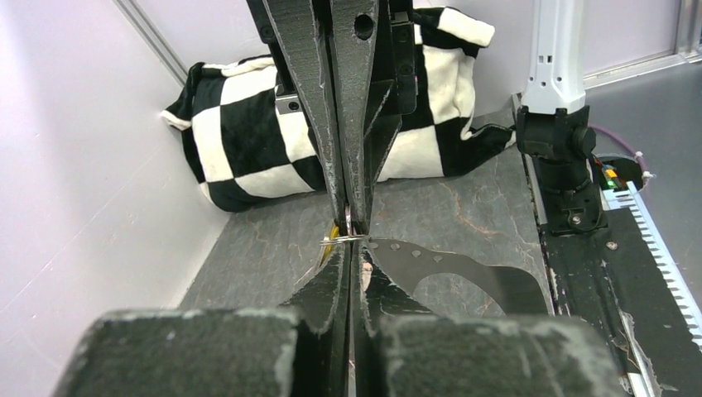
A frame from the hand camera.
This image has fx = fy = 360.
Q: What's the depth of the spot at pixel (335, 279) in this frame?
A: From where the picture was taken, the spot at pixel (335, 279) is about 0.099 metres away.
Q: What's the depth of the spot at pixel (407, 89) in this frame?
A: From where the picture was taken, the spot at pixel (407, 89) is about 0.187 metres away.
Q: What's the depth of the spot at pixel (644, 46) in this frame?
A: From where the picture was taken, the spot at pixel (644, 46) is about 0.668 metres away.
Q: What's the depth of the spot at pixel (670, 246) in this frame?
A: From where the picture was taken, the spot at pixel (670, 246) is about 0.422 metres away.
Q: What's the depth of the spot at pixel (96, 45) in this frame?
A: From where the picture was taken, the spot at pixel (96, 45) is about 0.728 metres away.
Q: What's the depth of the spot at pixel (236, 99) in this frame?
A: From where the picture was taken, the spot at pixel (236, 99) is about 0.750 metres away.
